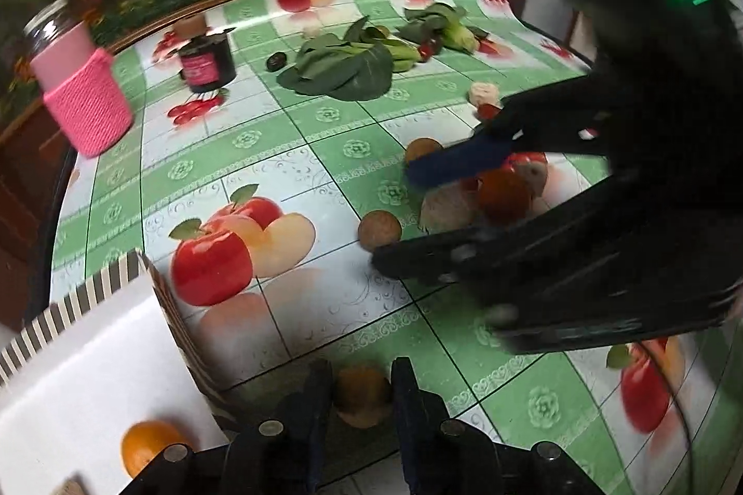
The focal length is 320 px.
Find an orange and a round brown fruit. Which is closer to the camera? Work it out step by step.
Orange: at (146, 439), depth ≈ 9.7 cm
Round brown fruit: at (380, 229), depth ≈ 16.0 cm
Comparison: 9.7 < 16.0
Closer: orange
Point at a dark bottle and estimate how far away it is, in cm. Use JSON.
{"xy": [207, 60], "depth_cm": 23.6}
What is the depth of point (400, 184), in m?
0.197
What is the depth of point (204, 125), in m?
0.236
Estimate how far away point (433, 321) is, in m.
0.157
